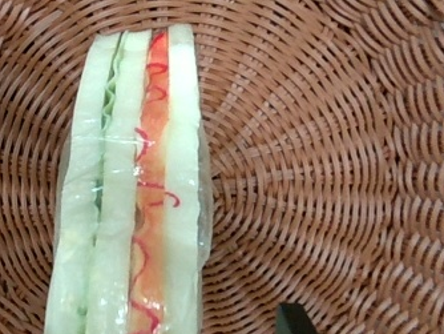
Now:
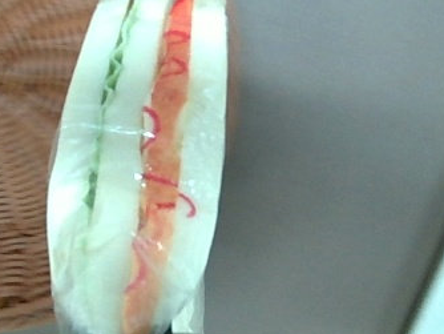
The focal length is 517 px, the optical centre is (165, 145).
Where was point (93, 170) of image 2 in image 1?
moved
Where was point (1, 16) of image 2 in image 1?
[236, 154]
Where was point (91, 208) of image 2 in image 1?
moved
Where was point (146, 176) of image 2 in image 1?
moved
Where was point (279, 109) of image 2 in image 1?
out of view
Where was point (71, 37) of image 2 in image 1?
[298, 201]
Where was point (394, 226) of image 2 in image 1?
out of view
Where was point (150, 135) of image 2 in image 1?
moved
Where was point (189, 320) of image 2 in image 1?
moved
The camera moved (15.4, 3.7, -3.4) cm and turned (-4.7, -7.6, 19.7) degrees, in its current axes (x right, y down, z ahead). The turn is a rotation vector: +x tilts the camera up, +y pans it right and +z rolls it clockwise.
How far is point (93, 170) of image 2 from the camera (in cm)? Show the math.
Match in image 1: it moved, so can't triangulate
Depth by eye: about 14.6 cm
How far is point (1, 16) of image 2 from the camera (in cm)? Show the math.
Match in image 1: (236, 154)
Lens distortion: small
Corrected for the turn = (236, 154) rotated by (4.7, 7.6, -19.7) degrees = (298, 75)
Disparity in x = 298 - 1 = 297 px
Pixels from centre = 298 - 165 = 133 px
Depth = (focal length * move right - pixels from centre * move ahead) / disparity = (517 * 15.4 - 133 * (-3.4)) / 297 = (7961.8 - (-452.2)) / 297 = 8414 / 297 = 28.3 cm
